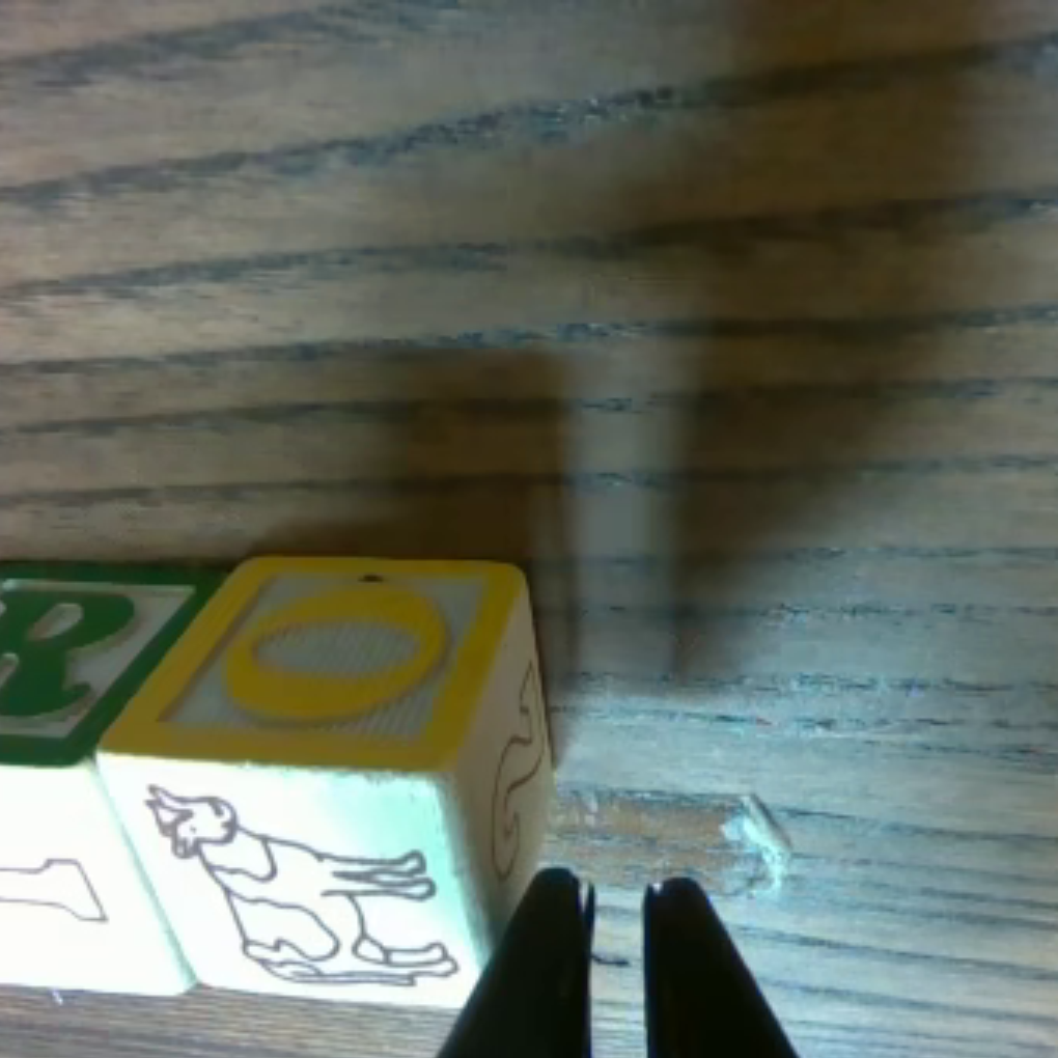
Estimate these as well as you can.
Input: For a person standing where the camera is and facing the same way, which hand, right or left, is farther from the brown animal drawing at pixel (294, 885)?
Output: right
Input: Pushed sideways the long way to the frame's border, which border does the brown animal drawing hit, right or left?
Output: right
